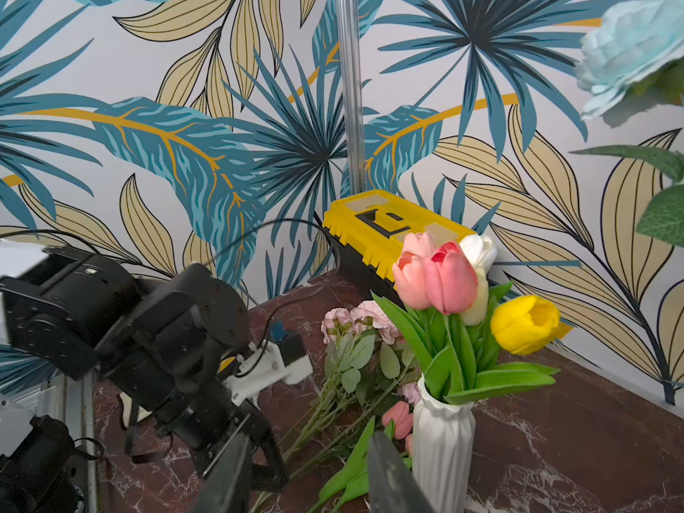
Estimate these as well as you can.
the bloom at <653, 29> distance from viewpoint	15.6 cm
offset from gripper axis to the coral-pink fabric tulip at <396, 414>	right: 12.1 cm and down: 29.9 cm
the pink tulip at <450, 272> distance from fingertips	17.2 cm
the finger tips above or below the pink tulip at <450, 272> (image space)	below
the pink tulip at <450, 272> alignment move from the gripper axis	right: 9.6 cm and down: 2.4 cm
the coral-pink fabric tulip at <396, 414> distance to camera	46.2 cm
